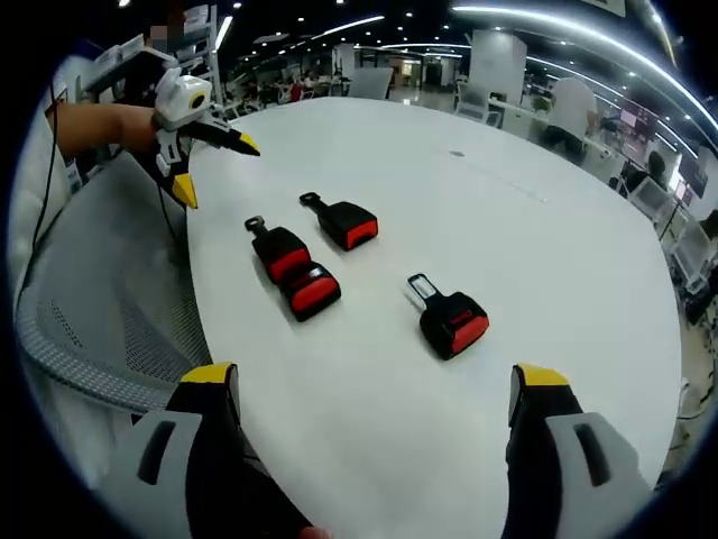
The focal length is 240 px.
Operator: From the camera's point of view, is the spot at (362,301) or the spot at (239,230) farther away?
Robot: The spot at (239,230).
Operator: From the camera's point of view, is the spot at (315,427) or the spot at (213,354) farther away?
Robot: The spot at (213,354).
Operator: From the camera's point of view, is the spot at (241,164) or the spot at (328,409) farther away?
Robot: The spot at (241,164).
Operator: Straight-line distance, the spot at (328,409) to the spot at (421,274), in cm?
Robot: Approx. 17.0 cm.
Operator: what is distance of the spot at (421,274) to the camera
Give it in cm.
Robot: Approx. 26.1 cm.
